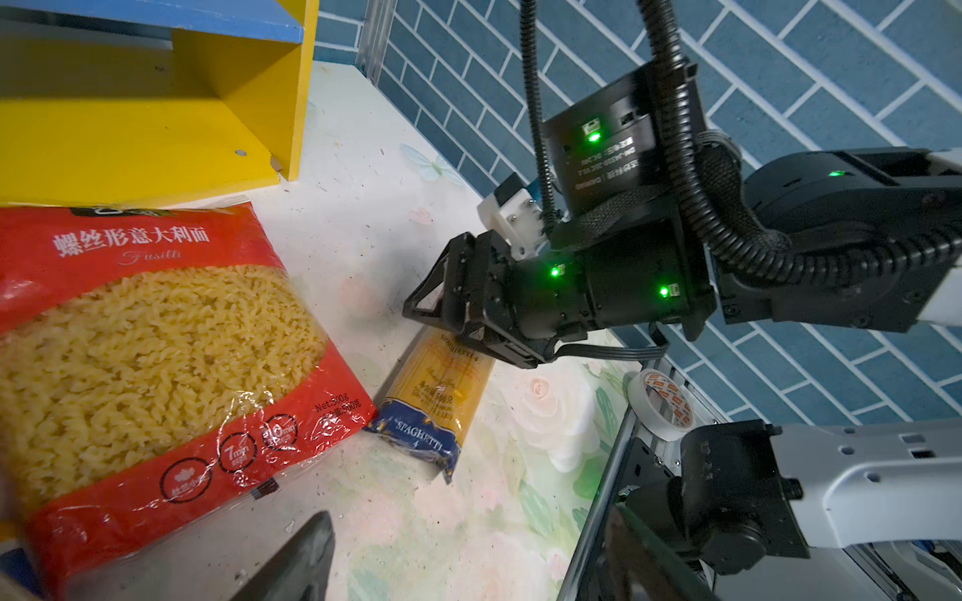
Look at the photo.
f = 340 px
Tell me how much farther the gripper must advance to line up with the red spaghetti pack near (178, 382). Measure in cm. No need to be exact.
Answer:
Something like 11 centimeters.
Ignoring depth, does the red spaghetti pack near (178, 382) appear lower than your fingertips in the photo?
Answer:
No.
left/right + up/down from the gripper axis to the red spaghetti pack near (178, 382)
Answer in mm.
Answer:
Shift 170 millimeters left and 29 millimeters down.
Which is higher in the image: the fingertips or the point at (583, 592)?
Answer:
In the image, the fingertips appear higher than the point at (583, 592).
